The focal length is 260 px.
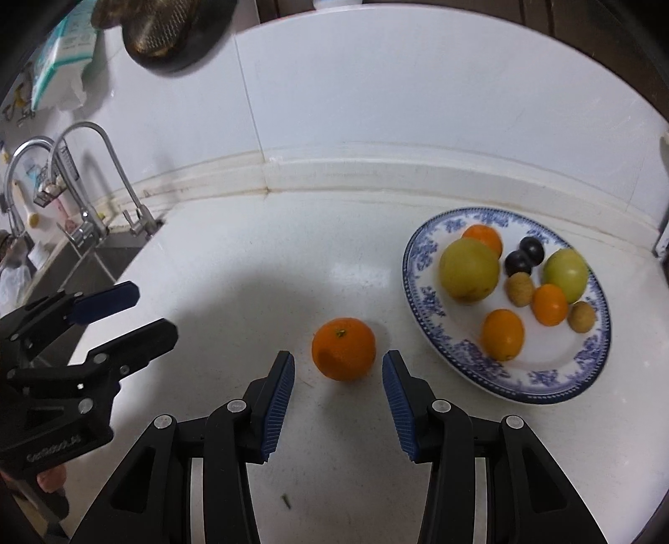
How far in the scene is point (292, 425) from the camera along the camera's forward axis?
0.472 ft

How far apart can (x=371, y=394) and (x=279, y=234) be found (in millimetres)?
197

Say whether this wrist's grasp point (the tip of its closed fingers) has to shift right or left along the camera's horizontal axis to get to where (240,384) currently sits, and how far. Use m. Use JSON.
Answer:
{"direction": "left", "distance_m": 0.072}

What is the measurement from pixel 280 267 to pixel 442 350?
161 millimetres

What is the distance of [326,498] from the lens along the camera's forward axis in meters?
0.11

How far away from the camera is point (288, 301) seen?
0.692ft

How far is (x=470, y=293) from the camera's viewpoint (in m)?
0.16

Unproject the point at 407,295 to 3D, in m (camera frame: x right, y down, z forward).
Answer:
(0.050, 0.006, 0.184)

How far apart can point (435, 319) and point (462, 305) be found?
0.03 meters

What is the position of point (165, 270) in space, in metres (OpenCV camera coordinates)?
(-0.213, -0.021, 0.265)

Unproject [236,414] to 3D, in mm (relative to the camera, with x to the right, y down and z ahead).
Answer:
(-32, 40, 69)

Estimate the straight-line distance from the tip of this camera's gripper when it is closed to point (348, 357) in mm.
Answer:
16

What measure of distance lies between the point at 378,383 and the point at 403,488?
2.79 inches

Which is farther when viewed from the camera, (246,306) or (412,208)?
(412,208)

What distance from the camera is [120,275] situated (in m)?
0.29

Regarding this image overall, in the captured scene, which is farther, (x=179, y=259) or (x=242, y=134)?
(x=242, y=134)

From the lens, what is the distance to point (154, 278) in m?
0.26

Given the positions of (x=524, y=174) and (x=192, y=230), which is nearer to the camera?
(x=524, y=174)

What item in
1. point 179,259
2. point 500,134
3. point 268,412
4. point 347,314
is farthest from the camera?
point 179,259

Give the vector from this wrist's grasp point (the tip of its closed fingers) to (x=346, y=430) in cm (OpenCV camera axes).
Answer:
(0.4, 5.0, 1.0)

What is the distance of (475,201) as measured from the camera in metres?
0.28

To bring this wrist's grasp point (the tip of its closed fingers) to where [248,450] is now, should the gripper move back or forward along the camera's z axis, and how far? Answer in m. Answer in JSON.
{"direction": "back", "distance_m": 0.069}

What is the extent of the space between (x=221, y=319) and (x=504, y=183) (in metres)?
0.35

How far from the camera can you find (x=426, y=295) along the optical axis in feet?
0.61

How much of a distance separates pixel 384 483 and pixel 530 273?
0.20 metres

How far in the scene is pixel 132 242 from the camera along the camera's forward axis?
0.36m

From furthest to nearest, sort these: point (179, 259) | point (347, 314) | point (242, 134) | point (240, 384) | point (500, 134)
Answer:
point (242, 134) > point (179, 259) > point (500, 134) > point (347, 314) > point (240, 384)
